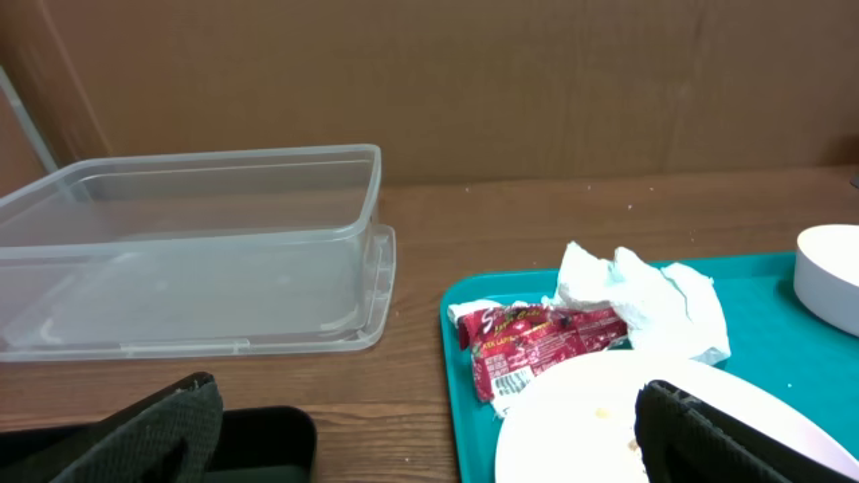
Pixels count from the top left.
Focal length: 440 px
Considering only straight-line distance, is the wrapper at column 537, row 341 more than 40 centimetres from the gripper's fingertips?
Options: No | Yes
No
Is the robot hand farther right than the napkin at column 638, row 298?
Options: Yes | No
No
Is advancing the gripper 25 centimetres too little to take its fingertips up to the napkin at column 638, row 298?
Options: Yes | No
No
